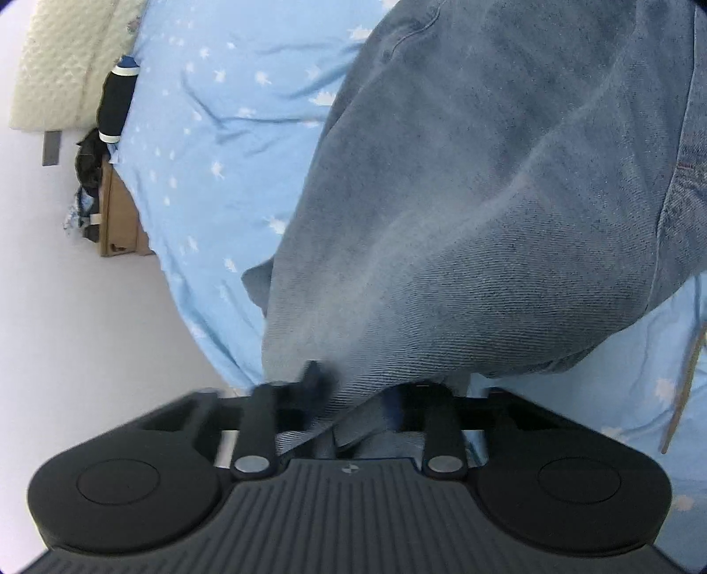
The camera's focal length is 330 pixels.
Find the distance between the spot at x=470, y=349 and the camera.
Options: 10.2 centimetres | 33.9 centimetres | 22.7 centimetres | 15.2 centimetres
10.2 centimetres
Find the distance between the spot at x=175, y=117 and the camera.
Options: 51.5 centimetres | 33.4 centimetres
51.5 centimetres
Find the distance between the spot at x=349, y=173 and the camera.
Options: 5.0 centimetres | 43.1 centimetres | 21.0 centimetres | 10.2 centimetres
21.0 centimetres
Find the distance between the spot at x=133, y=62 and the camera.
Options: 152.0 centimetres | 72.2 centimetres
72.2 centimetres
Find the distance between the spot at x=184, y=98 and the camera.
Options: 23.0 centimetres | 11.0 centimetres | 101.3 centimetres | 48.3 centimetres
48.3 centimetres
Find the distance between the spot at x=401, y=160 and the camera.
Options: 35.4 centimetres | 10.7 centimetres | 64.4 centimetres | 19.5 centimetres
19.5 centimetres
